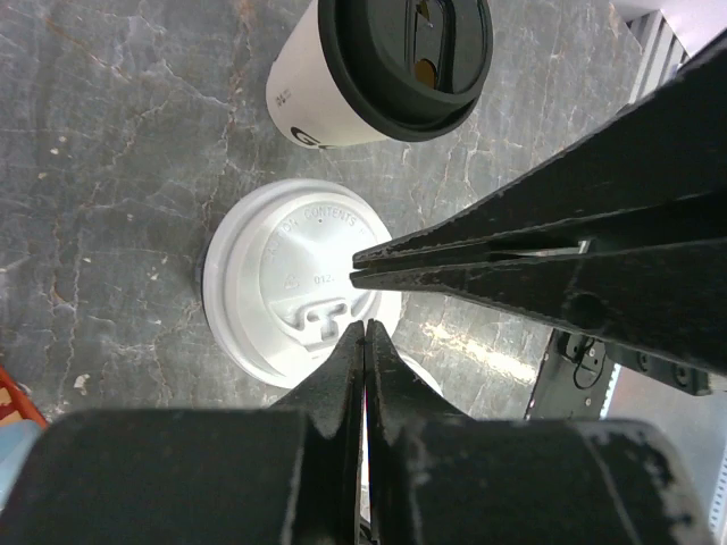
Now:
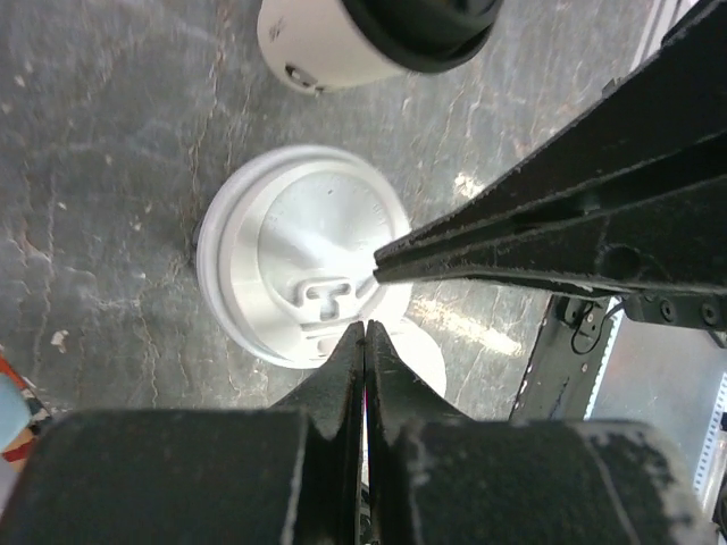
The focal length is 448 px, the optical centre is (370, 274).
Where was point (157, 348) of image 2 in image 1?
[170, 389]
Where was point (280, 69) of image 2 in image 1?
[286, 130]
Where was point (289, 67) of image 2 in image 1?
[294, 129]
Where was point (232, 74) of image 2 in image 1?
[242, 135]
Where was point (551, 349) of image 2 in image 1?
[553, 383]
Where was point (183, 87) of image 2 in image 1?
[198, 149]
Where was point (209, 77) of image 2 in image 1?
[221, 139]
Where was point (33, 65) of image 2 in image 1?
[66, 136]
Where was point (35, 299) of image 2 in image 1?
[61, 345]
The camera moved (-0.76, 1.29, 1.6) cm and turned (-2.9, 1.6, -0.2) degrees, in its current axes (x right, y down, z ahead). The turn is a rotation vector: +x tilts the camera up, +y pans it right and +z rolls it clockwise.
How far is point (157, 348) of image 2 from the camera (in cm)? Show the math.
Same point in image 1: (170, 389)
Lens distortion: small
With the camera's turn undone = (170, 389) rotated by (2.9, -1.6, 0.2) degrees = (157, 366)
Shift in y = 366 − 348 = 18 px
Pixels from centre = 366 − 274 = 92 px
Depth = (focal length × move down − pixels from centre × move ahead) ÷ shift = (448 × 1.29 − 92 × 1.6) ÷ 18 = (577.92 − 147.2) ÷ 18 = 430.72 ÷ 18 = 23.9 cm
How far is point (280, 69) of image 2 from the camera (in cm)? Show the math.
Same point in image 1: (286, 130)
Lens distortion: small
With the camera's turn undone = (286, 130) rotated by (2.9, -1.6, 0.2) degrees = (272, 103)
Shift in y = 103 − 69 = 34 px
Pixels from centre = 103 − 274 = -171 px
Depth = (focal length × move down − pixels from centre × move ahead) ÷ shift = (448 × 1.29 − (-171) × 1.6) ÷ 34 = (577.92 − (-273.6)) ÷ 34 = 851.52 ÷ 34 = 25.0 cm
